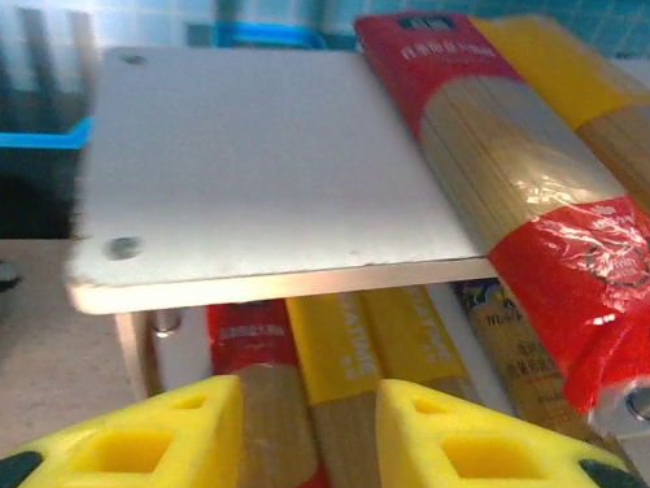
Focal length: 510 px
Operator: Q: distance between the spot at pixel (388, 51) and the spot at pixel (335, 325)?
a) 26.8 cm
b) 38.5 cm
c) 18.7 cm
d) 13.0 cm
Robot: a
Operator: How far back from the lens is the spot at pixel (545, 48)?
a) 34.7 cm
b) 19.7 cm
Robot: a
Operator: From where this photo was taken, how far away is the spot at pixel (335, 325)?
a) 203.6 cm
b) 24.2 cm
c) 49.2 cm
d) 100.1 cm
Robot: c
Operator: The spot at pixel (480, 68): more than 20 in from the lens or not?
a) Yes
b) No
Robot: b
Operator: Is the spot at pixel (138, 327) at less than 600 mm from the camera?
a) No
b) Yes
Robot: b
